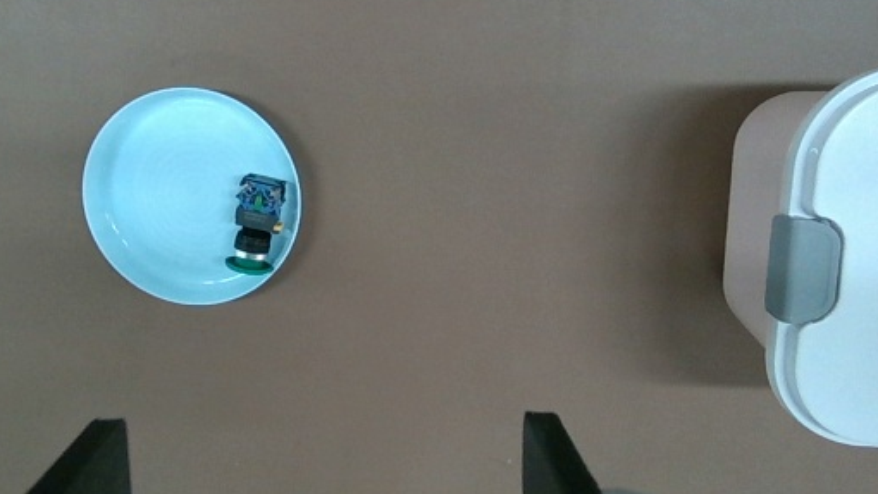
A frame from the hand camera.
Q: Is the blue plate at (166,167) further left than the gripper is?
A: yes
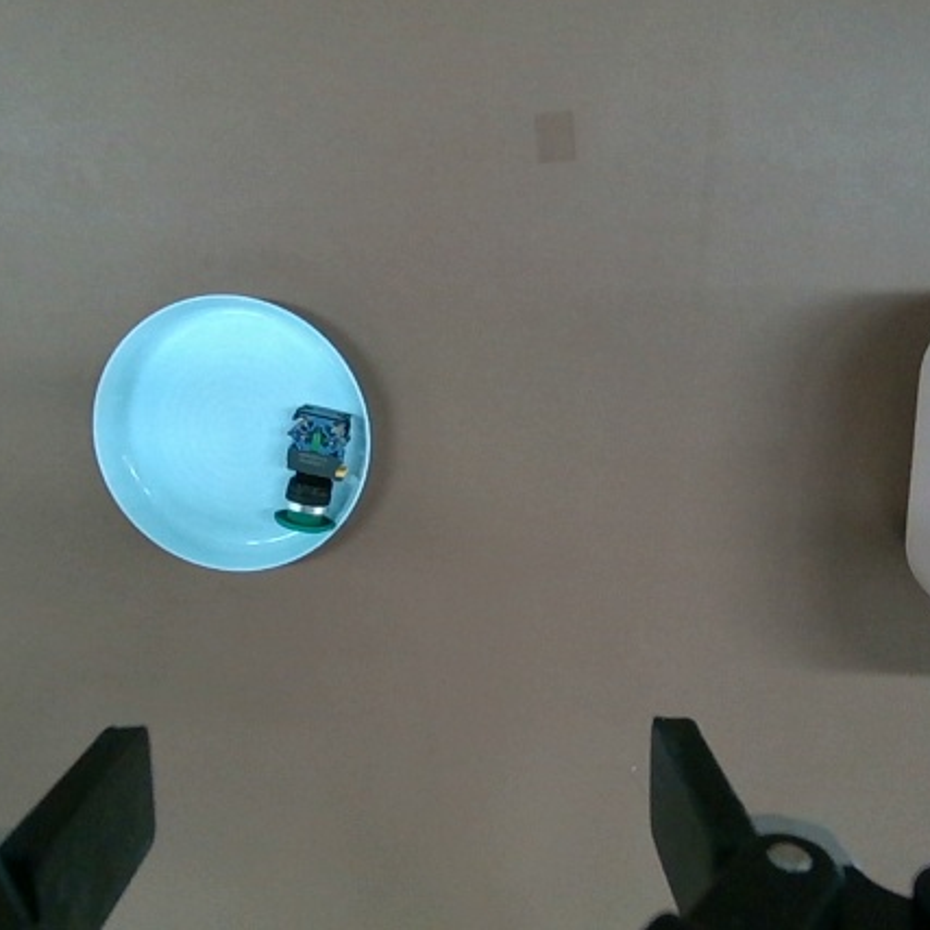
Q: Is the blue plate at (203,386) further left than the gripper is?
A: yes
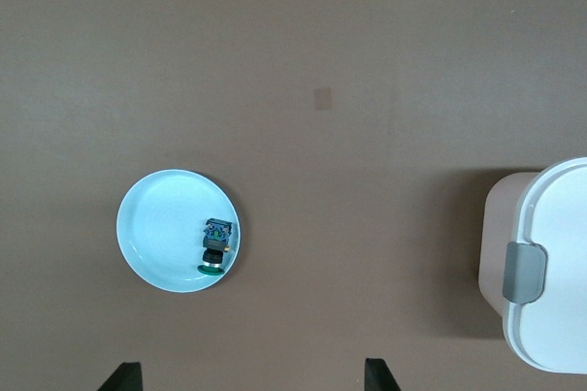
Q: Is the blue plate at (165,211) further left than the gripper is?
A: yes
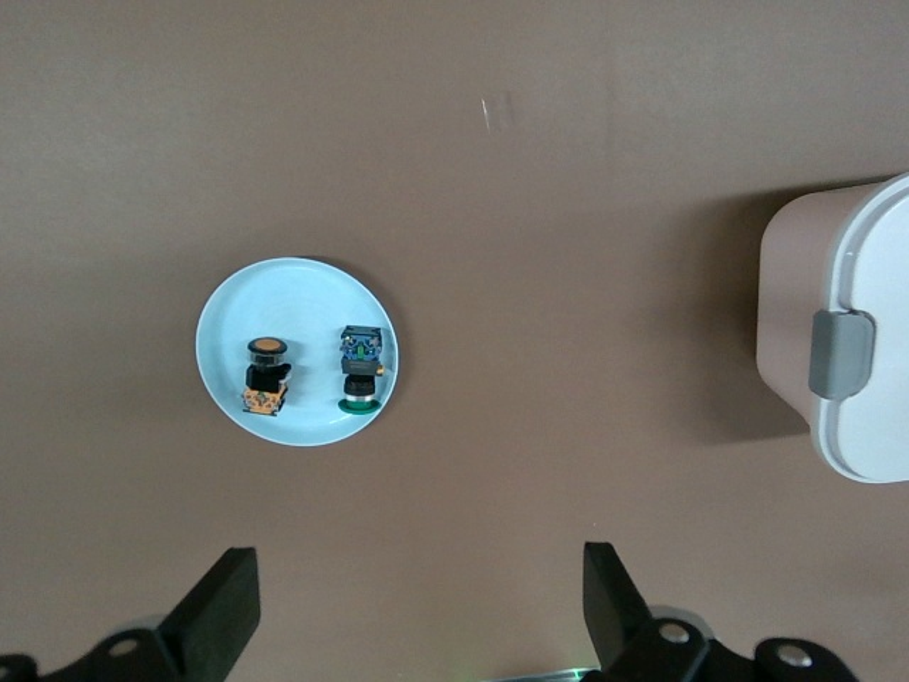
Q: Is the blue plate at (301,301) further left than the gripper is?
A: yes
